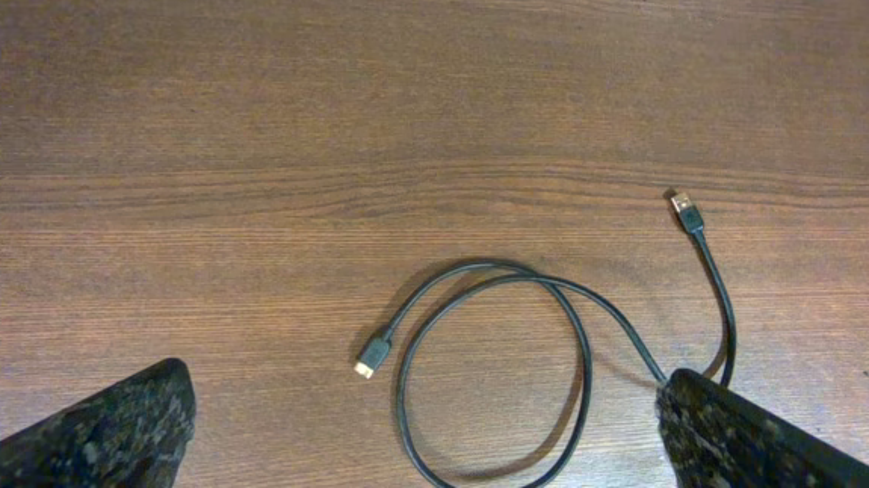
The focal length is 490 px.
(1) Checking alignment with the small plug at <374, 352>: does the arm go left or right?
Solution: left
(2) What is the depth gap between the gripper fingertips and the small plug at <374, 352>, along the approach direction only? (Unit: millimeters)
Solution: roughly 173 millimeters
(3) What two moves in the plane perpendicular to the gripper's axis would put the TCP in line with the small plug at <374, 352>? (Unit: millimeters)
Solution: left by 41 millimeters, down by 144 millimeters
